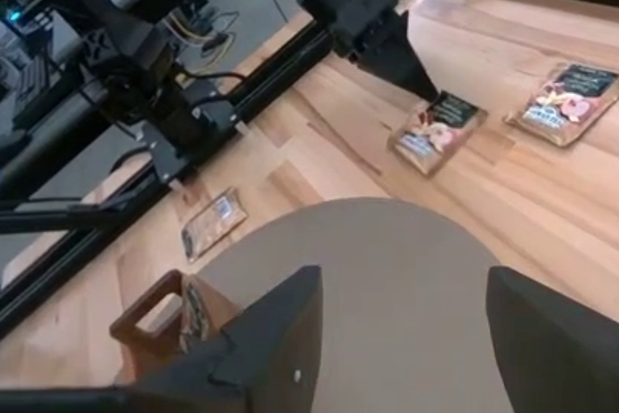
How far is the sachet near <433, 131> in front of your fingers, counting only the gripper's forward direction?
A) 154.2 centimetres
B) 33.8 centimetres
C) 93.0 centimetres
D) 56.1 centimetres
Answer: B
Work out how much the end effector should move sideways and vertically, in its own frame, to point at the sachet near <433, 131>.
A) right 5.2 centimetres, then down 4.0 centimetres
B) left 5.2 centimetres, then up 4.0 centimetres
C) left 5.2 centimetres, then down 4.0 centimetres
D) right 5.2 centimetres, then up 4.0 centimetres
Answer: A
